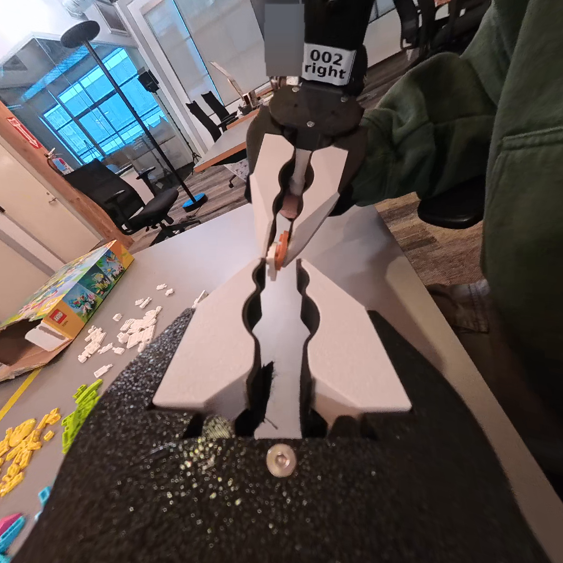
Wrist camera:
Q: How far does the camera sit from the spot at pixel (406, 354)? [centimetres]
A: 7.7 centimetres
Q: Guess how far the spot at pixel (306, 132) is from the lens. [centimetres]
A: 19.5 centimetres
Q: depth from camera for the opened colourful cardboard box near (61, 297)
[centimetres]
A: 45.4 centimetres
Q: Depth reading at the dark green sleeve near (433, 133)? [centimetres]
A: 26.9 centimetres
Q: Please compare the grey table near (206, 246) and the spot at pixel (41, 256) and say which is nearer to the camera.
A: the grey table near (206, 246)
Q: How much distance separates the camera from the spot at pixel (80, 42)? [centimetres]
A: 250.6 centimetres
